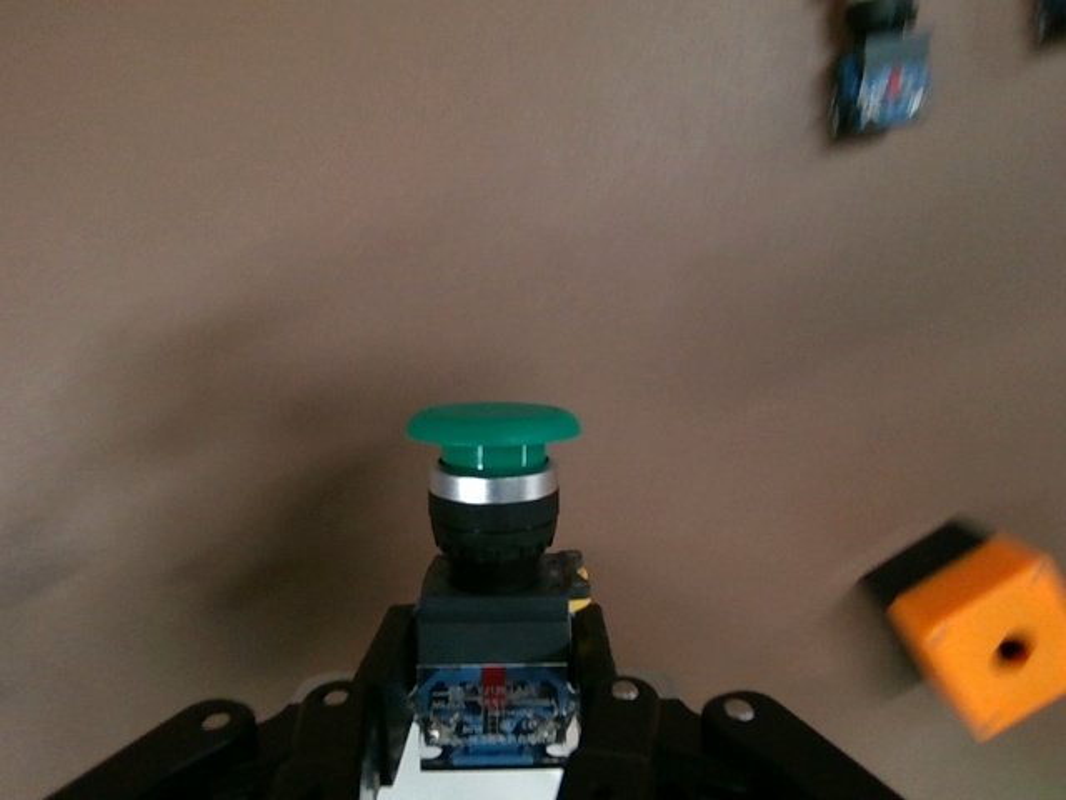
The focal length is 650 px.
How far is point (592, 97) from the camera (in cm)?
32.6
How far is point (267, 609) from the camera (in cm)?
36.6
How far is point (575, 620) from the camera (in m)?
0.147
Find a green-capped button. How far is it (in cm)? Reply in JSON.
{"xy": [490, 440], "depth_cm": 14.2}
